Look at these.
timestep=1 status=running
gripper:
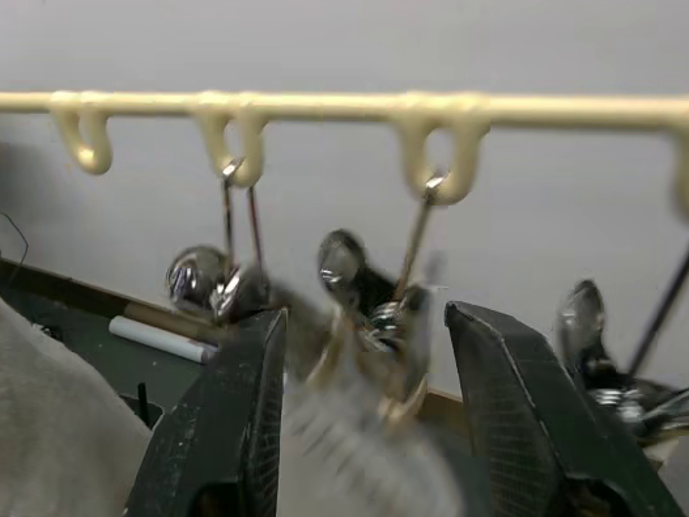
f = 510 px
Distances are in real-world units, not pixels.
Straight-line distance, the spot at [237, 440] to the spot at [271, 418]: 0.013 m.
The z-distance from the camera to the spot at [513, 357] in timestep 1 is 0.078 m.
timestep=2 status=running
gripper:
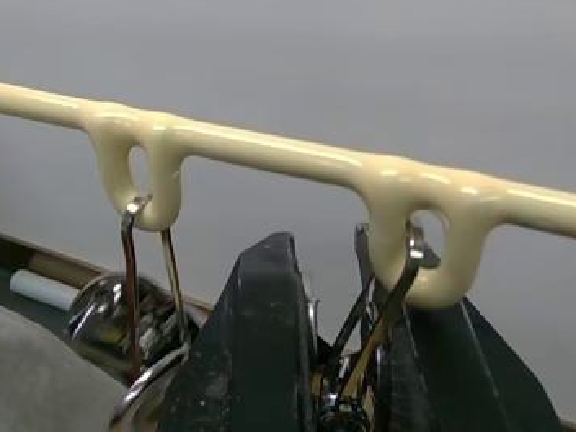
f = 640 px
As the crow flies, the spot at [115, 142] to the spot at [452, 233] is 0.046 m.
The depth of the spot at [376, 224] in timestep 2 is 0.077 m.
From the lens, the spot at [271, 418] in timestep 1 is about 0.077 m away.
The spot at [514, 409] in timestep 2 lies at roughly 0.067 m from the camera.
